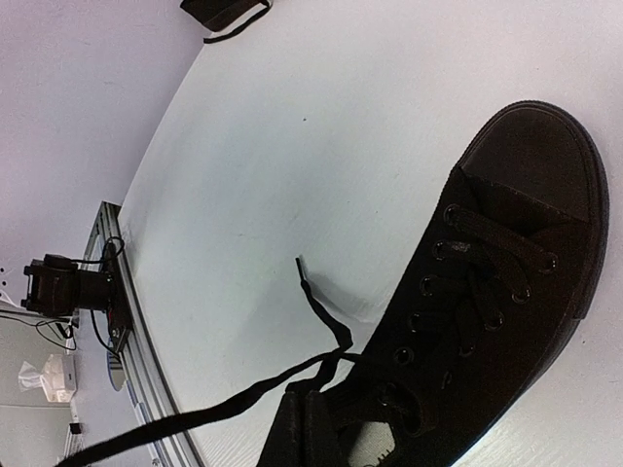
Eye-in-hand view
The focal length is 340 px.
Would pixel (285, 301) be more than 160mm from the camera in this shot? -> yes
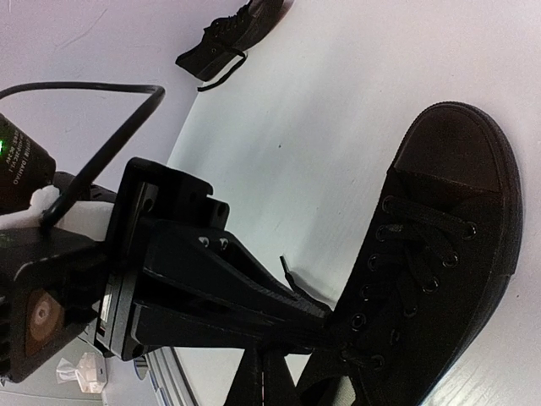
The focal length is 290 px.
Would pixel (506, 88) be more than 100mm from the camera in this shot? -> yes
